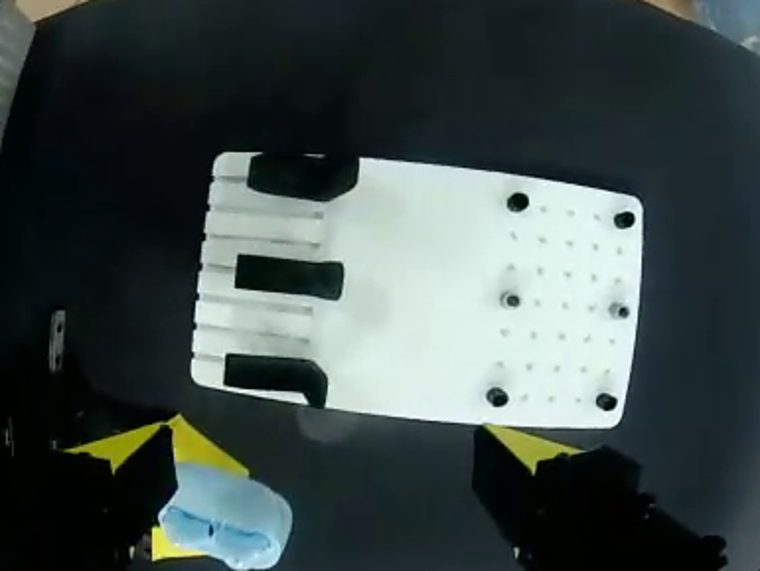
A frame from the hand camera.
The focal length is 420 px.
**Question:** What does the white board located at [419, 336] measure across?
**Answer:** approximately 15.5 centimeters

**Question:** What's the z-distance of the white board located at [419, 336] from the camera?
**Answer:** approximately 24.8 centimeters

